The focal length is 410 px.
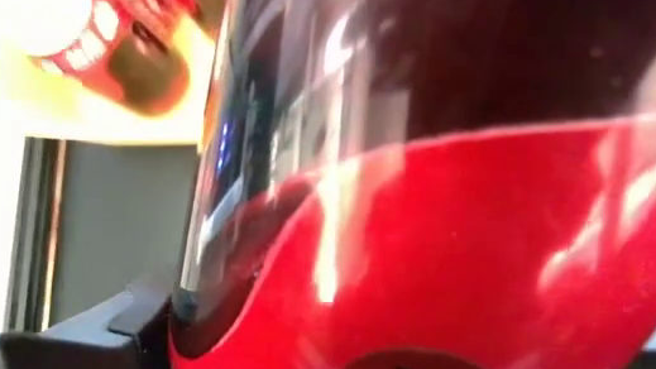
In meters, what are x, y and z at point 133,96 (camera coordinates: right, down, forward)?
(-0.139, -0.062, 0.285)

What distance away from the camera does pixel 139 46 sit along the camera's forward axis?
0.855 ft

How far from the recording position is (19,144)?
0.331 m

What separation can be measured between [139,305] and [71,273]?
322 millimetres

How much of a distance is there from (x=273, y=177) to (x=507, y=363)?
41 mm

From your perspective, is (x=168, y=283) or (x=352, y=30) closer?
(x=352, y=30)

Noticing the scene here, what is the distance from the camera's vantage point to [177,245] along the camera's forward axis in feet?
1.049

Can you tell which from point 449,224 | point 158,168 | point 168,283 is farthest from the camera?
point 158,168

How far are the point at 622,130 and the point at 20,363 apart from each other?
0.067 meters

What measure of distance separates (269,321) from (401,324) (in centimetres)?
1.9

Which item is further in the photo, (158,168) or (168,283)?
(158,168)

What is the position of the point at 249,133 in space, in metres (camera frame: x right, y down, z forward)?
(-0.012, -0.008, 0.062)

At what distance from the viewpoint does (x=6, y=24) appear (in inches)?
8.47

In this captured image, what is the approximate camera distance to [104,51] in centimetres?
23.6

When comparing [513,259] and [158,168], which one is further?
[158,168]

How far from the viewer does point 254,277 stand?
0.062 meters

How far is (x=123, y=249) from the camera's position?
1.063 feet

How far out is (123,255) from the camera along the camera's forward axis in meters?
0.323

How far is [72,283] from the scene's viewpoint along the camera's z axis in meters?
0.325

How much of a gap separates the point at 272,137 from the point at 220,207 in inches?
0.61

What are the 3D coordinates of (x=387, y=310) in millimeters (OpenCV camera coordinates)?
(8, 17, 55)

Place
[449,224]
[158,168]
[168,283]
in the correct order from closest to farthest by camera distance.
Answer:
1. [449,224]
2. [168,283]
3. [158,168]
